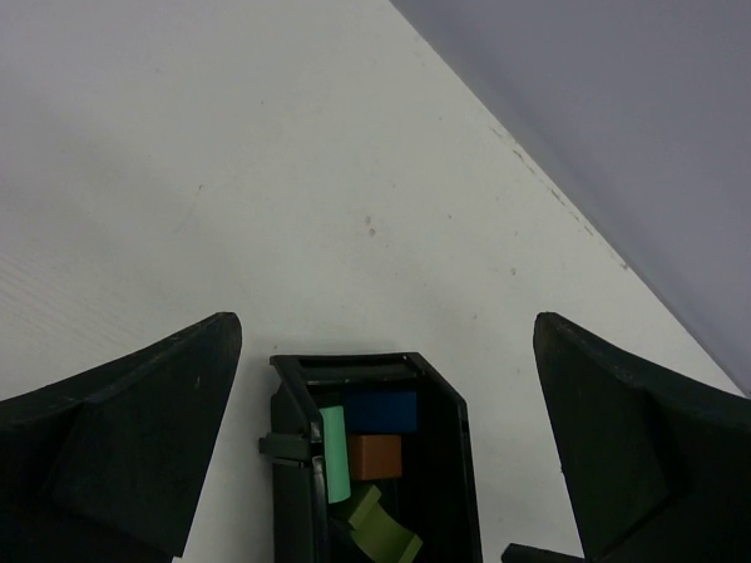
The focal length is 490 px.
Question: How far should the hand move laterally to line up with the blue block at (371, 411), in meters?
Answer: Left 0.018 meters.

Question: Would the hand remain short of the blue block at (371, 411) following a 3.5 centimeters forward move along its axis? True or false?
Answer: True.

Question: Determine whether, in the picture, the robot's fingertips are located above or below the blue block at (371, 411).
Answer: Above.

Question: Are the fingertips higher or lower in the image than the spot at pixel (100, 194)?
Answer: Lower.

